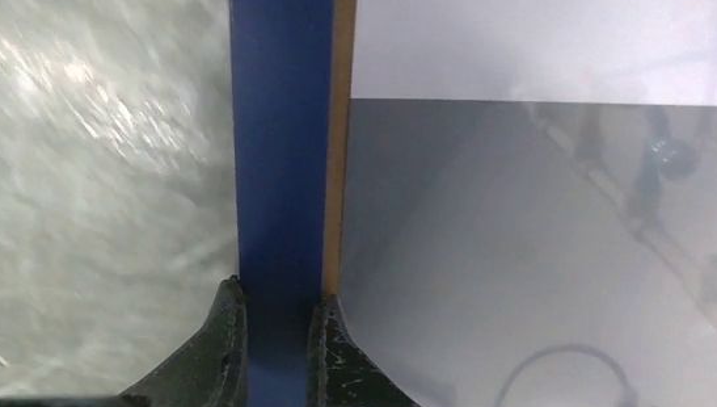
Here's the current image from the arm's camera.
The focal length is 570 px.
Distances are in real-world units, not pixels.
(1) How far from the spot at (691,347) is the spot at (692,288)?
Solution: Looks like 2.6 cm.
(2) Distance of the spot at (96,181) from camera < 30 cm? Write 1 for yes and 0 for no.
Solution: 1
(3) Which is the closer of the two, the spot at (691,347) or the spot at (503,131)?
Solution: Pretty sure it's the spot at (503,131).
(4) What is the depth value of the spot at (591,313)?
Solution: Close to 17.7 cm.
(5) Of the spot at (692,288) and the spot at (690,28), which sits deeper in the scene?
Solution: The farther one is the spot at (692,288).
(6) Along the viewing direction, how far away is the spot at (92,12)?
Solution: It's 11.9 cm away.
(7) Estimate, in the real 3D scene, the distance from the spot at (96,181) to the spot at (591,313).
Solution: approx 14.7 cm
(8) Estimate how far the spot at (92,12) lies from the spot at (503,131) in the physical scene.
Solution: Somewhere around 9.9 cm.
